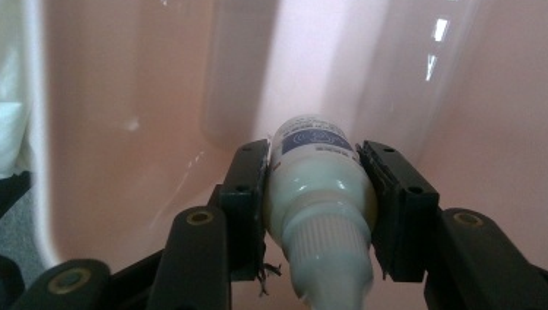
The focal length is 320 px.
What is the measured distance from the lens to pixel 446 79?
0.182 meters

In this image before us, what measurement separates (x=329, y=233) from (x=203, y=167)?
15.5 centimetres

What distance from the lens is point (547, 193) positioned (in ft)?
0.676

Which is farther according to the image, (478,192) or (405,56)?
(478,192)

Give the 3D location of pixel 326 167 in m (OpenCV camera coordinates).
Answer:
(0.013, 0.003, 0.079)

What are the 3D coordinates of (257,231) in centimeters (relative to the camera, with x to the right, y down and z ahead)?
(-0.4, 1.9, 7.7)

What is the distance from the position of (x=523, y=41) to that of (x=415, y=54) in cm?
5.9

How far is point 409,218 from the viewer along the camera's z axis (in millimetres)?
74

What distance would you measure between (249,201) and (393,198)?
35 mm

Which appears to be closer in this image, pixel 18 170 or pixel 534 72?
pixel 534 72

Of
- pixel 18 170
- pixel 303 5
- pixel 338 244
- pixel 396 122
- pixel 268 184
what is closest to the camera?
pixel 338 244

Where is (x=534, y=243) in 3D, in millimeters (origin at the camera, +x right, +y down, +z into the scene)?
(186, 63, 220)

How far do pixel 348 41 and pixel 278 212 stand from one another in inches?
5.21

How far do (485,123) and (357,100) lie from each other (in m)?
0.081

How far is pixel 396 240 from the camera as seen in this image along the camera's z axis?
7.6 cm

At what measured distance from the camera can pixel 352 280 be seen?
0.060 metres

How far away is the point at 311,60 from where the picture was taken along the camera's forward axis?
18.3 cm

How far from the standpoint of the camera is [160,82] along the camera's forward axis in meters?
0.190

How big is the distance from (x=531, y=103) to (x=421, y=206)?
0.554 feet

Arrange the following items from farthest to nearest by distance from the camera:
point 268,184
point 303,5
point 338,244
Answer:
point 303,5
point 268,184
point 338,244

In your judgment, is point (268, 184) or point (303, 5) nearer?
point (268, 184)

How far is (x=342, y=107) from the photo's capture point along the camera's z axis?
19.1 cm

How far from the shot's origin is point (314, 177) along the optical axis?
78mm
